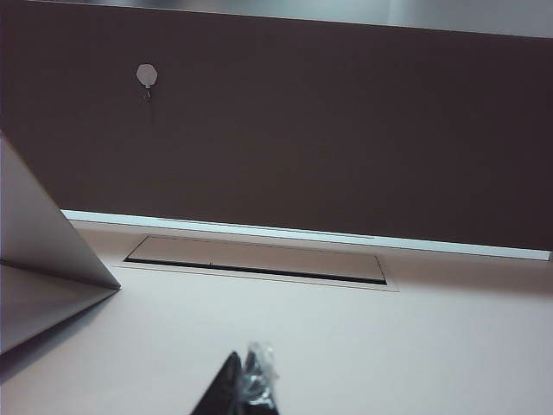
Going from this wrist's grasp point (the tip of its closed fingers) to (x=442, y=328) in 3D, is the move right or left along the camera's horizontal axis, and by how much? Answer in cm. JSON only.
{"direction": "right", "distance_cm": 19.6}

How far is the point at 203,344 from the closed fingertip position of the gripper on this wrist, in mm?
328

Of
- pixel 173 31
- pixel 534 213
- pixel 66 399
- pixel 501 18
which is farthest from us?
pixel 501 18

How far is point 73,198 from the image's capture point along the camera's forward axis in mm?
665

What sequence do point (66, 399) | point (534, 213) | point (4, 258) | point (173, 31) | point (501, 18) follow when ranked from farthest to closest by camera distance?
1. point (501, 18)
2. point (534, 213)
3. point (173, 31)
4. point (4, 258)
5. point (66, 399)

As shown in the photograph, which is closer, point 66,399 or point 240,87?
point 66,399

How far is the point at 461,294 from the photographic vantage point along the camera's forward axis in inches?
21.14

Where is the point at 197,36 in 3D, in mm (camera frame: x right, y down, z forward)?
(-121, -244, 569)

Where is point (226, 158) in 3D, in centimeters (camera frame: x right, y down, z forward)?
(-8.7, -7.6, 62.6)

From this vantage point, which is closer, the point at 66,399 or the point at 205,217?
the point at 66,399

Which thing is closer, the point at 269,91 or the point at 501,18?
the point at 269,91

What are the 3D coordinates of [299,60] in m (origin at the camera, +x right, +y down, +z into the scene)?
(0.026, -0.212, 0.571)

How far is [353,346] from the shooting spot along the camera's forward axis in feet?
1.357

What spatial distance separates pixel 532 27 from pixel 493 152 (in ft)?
1.015

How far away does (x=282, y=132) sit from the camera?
0.608m

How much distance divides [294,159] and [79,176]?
0.356 m

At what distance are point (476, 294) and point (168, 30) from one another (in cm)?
57.0

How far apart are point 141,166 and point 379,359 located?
461 mm

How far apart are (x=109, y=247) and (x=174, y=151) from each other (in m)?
0.177

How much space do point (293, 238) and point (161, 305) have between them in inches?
10.68

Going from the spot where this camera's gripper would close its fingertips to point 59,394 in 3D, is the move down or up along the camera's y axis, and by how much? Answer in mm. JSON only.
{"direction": "down", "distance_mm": 119}

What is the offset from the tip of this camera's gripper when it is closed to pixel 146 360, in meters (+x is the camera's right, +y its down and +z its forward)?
(-0.118, 0.108, 0.277)

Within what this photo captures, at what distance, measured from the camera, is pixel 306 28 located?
21.92 inches

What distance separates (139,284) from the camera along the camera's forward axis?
50.0 centimetres

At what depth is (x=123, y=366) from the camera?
1.191 feet

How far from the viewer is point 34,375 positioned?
13.48 inches

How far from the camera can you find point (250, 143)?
616mm
